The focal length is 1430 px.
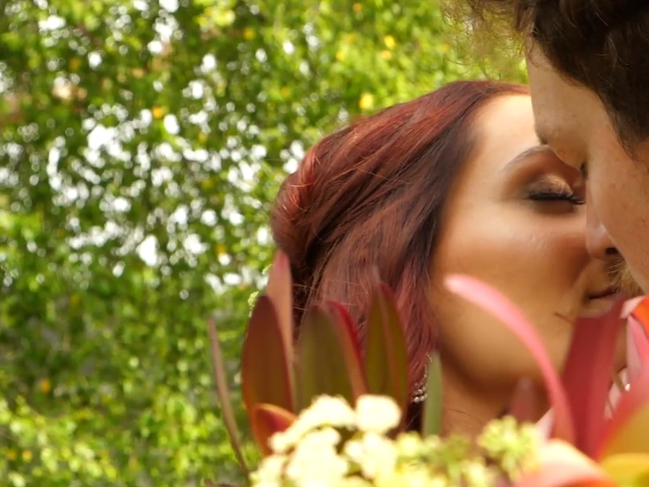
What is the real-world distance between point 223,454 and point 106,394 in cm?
75

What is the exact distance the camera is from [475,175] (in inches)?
127

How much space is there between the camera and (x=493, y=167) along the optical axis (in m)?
3.21

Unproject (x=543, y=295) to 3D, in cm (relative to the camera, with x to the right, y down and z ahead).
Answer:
(46, 11, 299)

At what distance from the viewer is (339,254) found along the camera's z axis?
3.29m

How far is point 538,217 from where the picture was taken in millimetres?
3031

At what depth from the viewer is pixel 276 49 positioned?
6.55 m

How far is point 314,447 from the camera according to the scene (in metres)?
0.77

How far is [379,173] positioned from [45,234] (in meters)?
3.63

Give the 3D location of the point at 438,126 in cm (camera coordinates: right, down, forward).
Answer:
(27, -28, 339)

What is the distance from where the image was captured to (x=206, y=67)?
704cm

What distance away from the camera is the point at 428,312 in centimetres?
315

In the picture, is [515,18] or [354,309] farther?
[354,309]

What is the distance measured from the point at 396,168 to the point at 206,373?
12.4 ft

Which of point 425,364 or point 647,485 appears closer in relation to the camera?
point 647,485

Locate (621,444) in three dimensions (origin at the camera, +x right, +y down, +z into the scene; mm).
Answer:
(163, 111, 780)

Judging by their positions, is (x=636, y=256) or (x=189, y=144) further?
(x=189, y=144)

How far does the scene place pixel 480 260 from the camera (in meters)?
3.08

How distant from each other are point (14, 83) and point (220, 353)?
6.25m

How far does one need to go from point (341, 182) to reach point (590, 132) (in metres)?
1.29

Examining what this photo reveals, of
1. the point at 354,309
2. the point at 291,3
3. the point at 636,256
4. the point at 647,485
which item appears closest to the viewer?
the point at 647,485

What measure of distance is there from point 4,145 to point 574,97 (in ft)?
16.7

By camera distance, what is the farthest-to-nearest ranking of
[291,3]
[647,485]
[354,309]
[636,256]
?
[291,3], [354,309], [636,256], [647,485]
